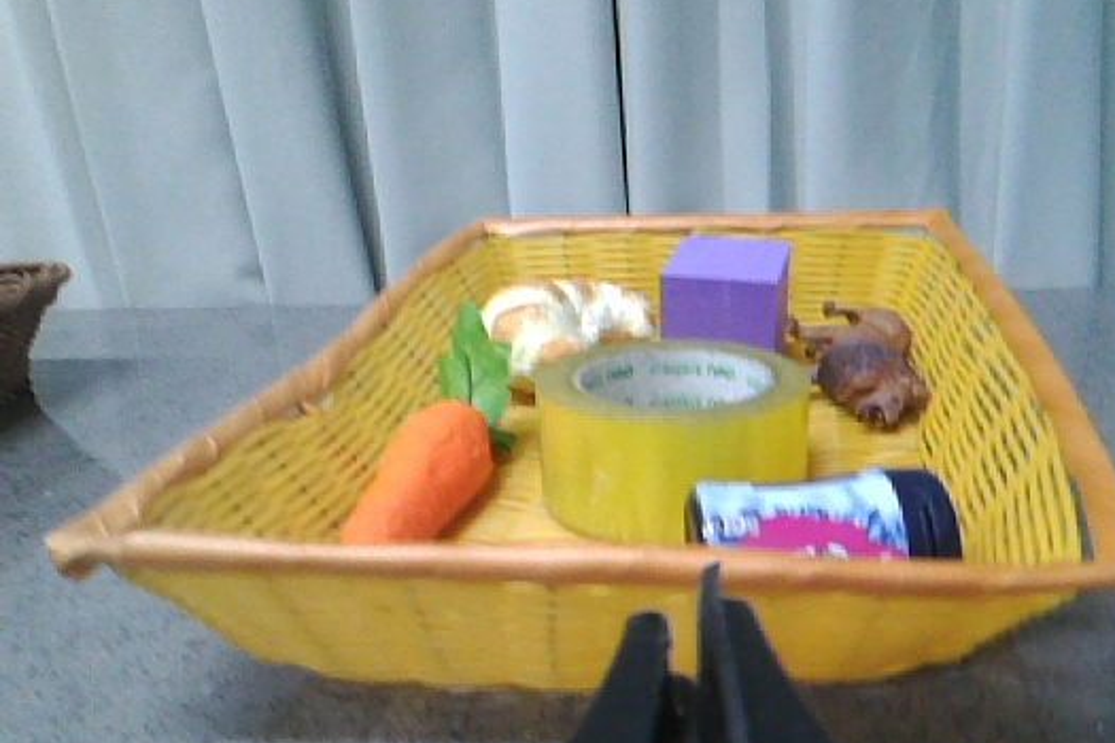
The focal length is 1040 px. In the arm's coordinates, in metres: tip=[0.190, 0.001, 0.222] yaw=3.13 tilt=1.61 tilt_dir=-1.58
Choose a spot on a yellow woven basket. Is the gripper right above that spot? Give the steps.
Yellow woven basket: at (517, 601)
Going straight down, the gripper lands: below the image
Offset right in the image ≈ -0.052 m
Offset up in the image ≈ 0.142 m
Image right, in the arm's axes = (cos(yaw), sin(yaw)) = (cos(3.13), sin(3.13)) = (-1.000, 0.012)
Image up, in the arm's axes = (-sin(yaw), cos(yaw)) = (-0.012, -1.000)
Move = offset right · image right + offset up · image up = -0.052 · (-1.000, 0.012) + 0.142 · (-0.012, -1.000) = (0.050, -0.143) m
Goal = tip + move = (0.190, 0.001) + (0.050, -0.143) = (0.240, -0.142) m
Length of the move = √(0.050² + (-0.143)²) = 0.151 m
Lined up (within 0.02 m)? 0.151 ≥ 0.02, so no
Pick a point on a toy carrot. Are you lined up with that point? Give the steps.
Toy carrot: at (436, 463)
Going straight down, the gripper lands: below the image
Offset right in the image ≈ -0.104 m
Offset up in the image ≈ 0.273 m
Image right, in the arm's axes = (cos(yaw), sin(yaw)) = (cos(3.13), sin(3.13)) = (-1.000, 0.012)
Image up, in the arm's axes = (-sin(yaw), cos(yaw)) = (-0.012, -1.000)
Move = offset right · image right + offset up · image up = -0.104 · (-1.000, 0.012) + 0.273 · (-0.012, -1.000) = (0.101, -0.274) m
Goal = tip + move = (0.190, 0.001) + (0.101, -0.274) = (0.291, -0.273) m
Length of the move = √(0.101² + (-0.274)²) = 0.292 m
Lined up (within 0.02 m)? 0.292 ≥ 0.02, so no
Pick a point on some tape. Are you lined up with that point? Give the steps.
Tape: at (644, 421)
Going straight down, the gripper lands: below the image
Offset right in the image ≈ -0.021 m
Offset up in the image ≈ 0.250 m
Image right, in the arm's axes = (cos(yaw), sin(yaw)) = (cos(3.13), sin(3.13)) = (-1.000, 0.012)
Image up, in the arm's axes = (-sin(yaw), cos(yaw)) = (-0.012, -1.000)
Move = offset right · image right + offset up · image up = -0.021 · (-1.000, 0.012) + 0.250 · (-0.012, -1.000) = (0.018, -0.250) m
Goal = tip + move = (0.190, 0.001) + (0.018, -0.250) = (0.208, -0.249) m
Length of the move = √(0.018² + (-0.250)²) = 0.251 m
Lined up (within 0.02 m)? 0.251 ≥ 0.02, so no
